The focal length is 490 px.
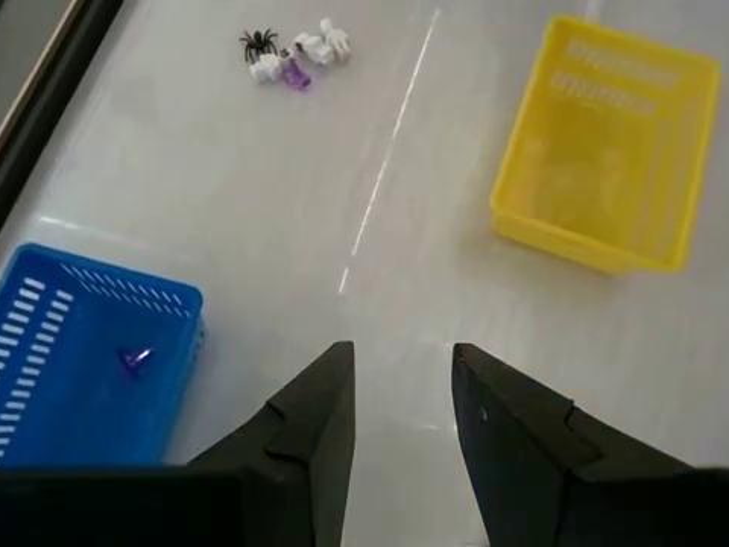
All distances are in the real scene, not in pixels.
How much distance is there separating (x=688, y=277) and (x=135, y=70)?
42.6cm

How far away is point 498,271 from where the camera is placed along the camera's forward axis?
13.00 inches

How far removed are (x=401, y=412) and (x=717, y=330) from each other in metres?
0.21

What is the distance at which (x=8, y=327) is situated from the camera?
0.28 meters

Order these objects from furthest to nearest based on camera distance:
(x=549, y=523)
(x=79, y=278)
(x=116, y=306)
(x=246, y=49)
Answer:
1. (x=246, y=49)
2. (x=116, y=306)
3. (x=79, y=278)
4. (x=549, y=523)

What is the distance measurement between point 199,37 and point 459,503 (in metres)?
0.38

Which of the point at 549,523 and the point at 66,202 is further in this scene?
the point at 66,202

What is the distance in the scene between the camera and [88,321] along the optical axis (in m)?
0.32

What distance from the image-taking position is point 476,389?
8.8 centimetres

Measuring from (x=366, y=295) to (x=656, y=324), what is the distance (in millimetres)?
190

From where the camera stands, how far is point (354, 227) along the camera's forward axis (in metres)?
0.34

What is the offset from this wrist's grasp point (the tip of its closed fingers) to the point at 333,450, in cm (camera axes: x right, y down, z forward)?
(-1.4, 0.6, -3.8)

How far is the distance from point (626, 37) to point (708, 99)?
6.7cm

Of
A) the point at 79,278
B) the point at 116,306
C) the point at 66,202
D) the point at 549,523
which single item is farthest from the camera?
the point at 66,202

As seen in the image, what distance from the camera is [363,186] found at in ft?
1.14

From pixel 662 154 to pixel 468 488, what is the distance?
256mm

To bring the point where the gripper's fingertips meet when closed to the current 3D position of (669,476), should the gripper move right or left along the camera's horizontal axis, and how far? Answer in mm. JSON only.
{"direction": "right", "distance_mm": 17}

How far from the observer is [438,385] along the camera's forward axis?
1.012 ft

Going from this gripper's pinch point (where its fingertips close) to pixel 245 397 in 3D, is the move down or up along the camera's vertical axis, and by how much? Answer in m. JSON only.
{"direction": "down", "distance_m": 0.057}

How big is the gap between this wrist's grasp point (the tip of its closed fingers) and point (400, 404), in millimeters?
205

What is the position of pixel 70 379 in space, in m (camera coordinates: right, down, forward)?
(-0.185, 0.067, 0.306)

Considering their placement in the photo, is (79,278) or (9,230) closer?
(79,278)

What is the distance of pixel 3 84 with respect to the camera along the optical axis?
4.529ft

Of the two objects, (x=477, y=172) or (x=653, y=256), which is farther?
(x=477, y=172)

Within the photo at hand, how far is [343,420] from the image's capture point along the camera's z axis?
80 mm

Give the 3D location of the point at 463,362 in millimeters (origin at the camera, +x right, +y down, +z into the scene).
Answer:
(19, 17, 95)

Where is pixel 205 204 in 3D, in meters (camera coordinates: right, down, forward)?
(-0.111, -0.048, 0.344)
